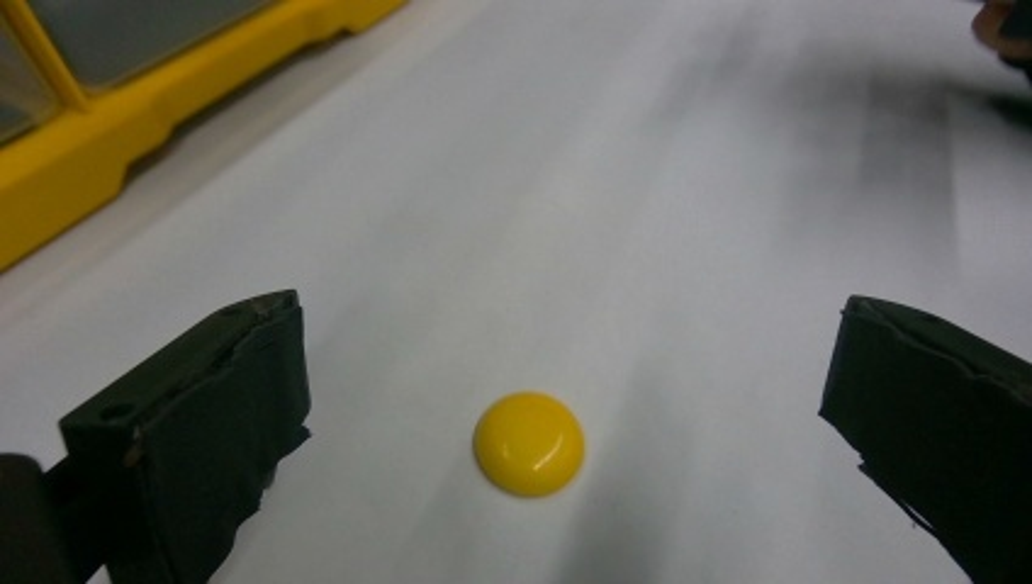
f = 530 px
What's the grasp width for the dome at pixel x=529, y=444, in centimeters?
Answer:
roughly 2.9 centimeters
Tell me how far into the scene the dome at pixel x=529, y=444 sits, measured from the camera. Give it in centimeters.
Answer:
roughly 13.9 centimeters
